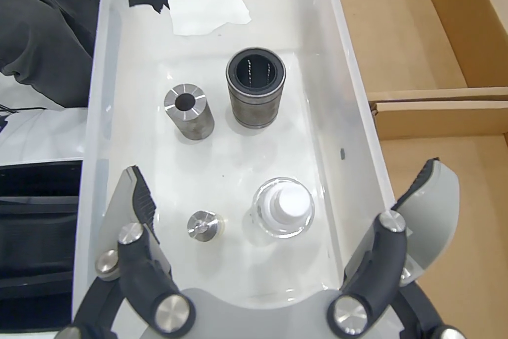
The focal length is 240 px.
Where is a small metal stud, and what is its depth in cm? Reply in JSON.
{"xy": [202, 225], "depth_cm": 18.4}
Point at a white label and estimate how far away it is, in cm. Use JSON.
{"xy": [209, 10], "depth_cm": 22.7}
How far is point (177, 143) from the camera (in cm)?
25.4
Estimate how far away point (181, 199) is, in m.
0.238
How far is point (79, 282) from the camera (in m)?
0.122
